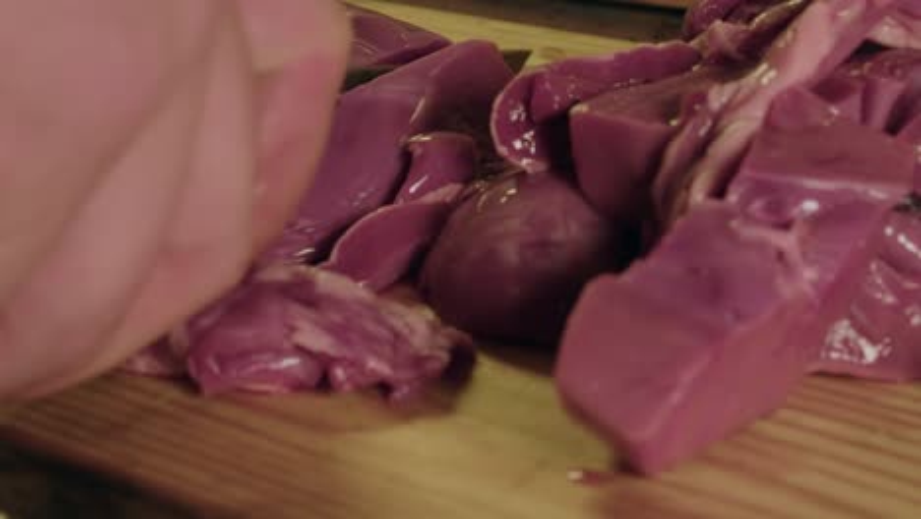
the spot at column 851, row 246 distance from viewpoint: 431 millimetres
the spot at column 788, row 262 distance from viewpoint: 420 millimetres
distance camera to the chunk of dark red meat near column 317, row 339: 475 millimetres
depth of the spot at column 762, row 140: 444 millimetres
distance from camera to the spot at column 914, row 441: 452 millimetres
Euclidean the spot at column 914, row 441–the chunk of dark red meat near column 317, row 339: 128 millimetres
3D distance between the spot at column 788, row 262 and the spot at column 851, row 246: 18 millimetres
